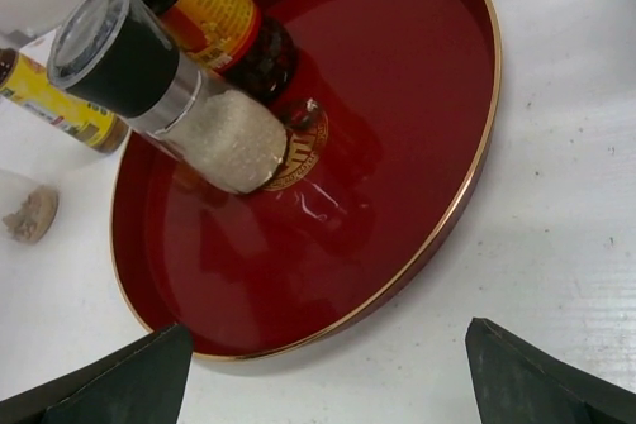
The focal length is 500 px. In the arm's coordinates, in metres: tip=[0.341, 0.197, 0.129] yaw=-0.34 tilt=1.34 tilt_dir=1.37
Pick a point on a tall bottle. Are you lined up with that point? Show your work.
Tall bottle: at (8, 72)
Where the gripper would land if it went straight down: (453, 389)
Offset right in the image ≈ -0.287 m
Offset up in the image ≈ 0.254 m
Image right, in the arm's axes = (cos(yaw), sin(yaw)) = (cos(-0.34), sin(-0.34)) = (0.943, -0.333)
Image up, in the arm's axes = (-sin(yaw), cos(yaw)) = (0.333, 0.943)
Move = offset right * image right + offset up * image up = -0.287 * (0.943, -0.333) + 0.254 * (0.333, 0.943) = (-0.186, 0.335) m
New position = tip + move = (0.341, 0.197) + (-0.186, 0.335) = (0.155, 0.532) m
Length of the move = sqrt((-0.186)^2 + 0.335^2) = 0.383 m
Lined up (within 0.02 m)? 0.383 >= 0.02, so no
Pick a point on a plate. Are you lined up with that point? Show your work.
Plate: at (275, 268)
Where the gripper would land if it went straight down: (453, 389)
Offset right in the image ≈ -0.101 m
Offset up in the image ≈ 0.083 m
Image right, in the arm's axes = (cos(yaw), sin(yaw)) = (cos(-0.34), sin(-0.34)) = (0.943, -0.333)
Image up, in the arm's axes = (-sin(yaw), cos(yaw)) = (0.333, 0.943)
Move = offset right * image right + offset up * image up = -0.101 * (0.943, -0.333) + 0.083 * (0.333, 0.943) = (-0.068, 0.112) m
New position = tip + move = (0.341, 0.197) + (-0.068, 0.112) = (0.273, 0.309) m
Length of the move = sqrt((-0.068)^2 + 0.112^2) = 0.131 m
Lined up (within 0.02 m)? 0.131 >= 0.02, so no
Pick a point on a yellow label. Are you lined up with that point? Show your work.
Yellow label: at (84, 120)
Where the gripper would land if it went straight down: (453, 389)
Offset right in the image ≈ -0.287 m
Offset up in the image ≈ 0.253 m
Image right, in the arm's axes = (cos(yaw), sin(yaw)) = (cos(-0.34), sin(-0.34)) = (0.943, -0.333)
Image up, in the arm's axes = (-sin(yaw), cos(yaw)) = (0.333, 0.943)
Move = offset right * image right + offset up * image up = -0.287 * (0.943, -0.333) + 0.253 * (0.333, 0.943) = (-0.186, 0.334) m
New position = tip + move = (0.341, 0.197) + (-0.186, 0.334) = (0.155, 0.531) m
Length of the move = sqrt((-0.186)^2 + 0.334^2) = 0.382 m
Lined up (within 0.02 m)? 0.382 >= 0.02, so no
